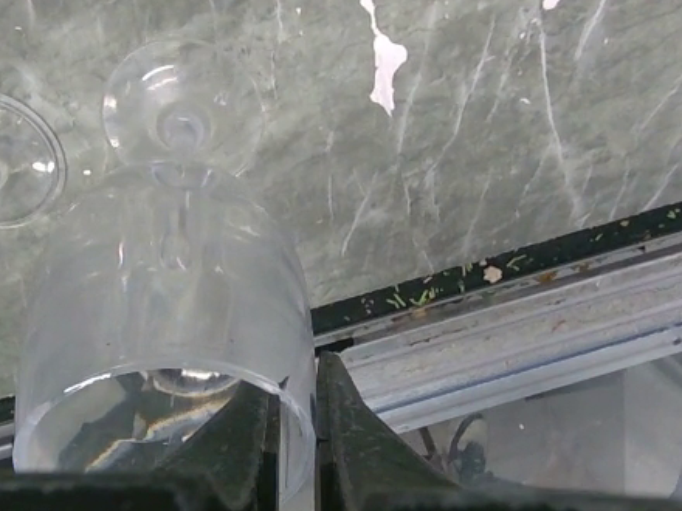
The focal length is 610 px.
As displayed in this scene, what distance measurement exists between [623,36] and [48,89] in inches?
10.79

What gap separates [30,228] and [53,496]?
11.73 inches

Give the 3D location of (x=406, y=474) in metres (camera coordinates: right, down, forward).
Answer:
(0.009, 0.030, 0.083)

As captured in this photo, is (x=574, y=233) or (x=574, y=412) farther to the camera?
(x=574, y=412)

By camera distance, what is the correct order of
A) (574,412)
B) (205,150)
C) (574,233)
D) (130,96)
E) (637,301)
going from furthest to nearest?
(574,412), (637,301), (574,233), (205,150), (130,96)

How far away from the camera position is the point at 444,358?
400mm

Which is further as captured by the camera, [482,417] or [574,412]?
[574,412]

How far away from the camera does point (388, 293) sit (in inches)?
14.59

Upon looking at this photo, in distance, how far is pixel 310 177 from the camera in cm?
31.4

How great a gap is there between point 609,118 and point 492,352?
6.32 inches

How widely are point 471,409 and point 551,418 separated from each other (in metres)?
0.096

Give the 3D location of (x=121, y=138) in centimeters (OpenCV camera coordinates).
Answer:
(-10.3, -5.5, 28.2)

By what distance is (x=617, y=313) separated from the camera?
41.1cm

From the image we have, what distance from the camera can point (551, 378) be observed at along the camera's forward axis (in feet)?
1.397

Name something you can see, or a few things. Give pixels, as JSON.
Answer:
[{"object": "clear wine glass", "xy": [171, 313]}]

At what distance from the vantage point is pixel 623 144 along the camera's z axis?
34.2 centimetres

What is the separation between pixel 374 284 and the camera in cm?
35.8

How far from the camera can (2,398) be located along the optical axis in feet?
1.149
